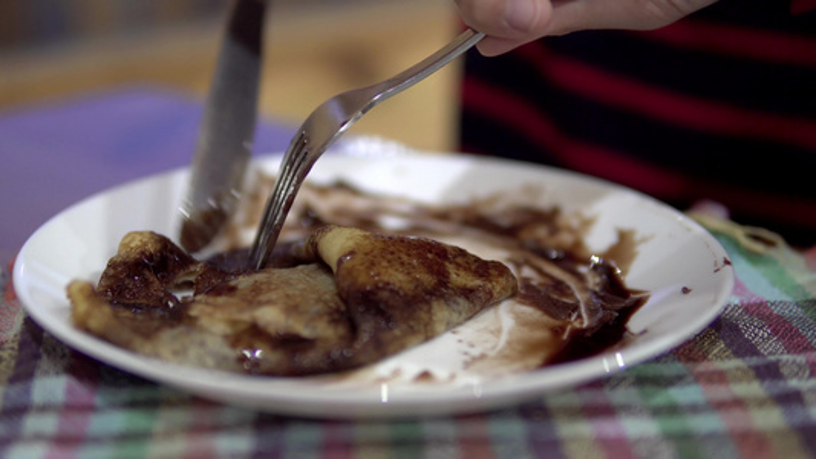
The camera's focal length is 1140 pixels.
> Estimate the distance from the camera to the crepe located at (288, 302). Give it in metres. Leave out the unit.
0.371
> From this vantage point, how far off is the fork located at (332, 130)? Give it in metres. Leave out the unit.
0.414
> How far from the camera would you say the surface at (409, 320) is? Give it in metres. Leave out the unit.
0.370
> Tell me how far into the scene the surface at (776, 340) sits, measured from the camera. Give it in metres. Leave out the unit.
0.384
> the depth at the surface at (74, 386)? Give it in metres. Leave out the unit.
0.348
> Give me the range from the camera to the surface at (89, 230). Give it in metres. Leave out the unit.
0.436
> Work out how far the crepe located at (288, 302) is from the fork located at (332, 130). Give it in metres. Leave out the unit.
0.074
